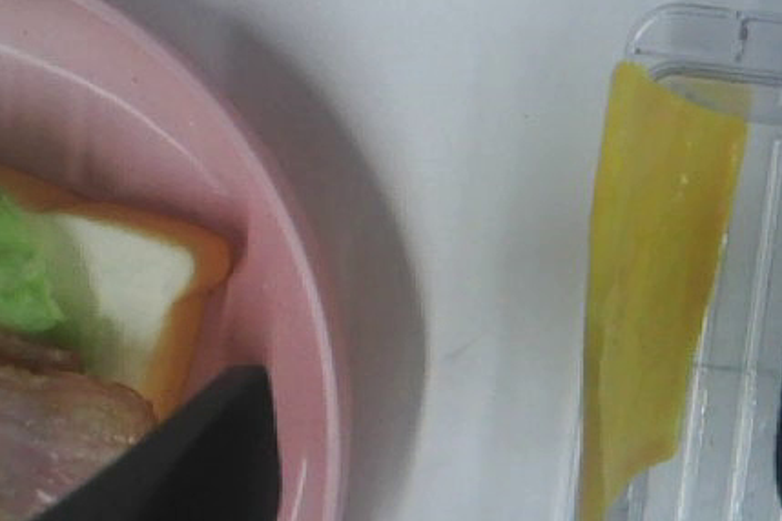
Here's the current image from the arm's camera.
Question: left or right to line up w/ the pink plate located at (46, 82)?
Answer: Should be left.

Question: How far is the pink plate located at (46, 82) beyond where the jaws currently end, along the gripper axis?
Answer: That'd be 11.0 cm.

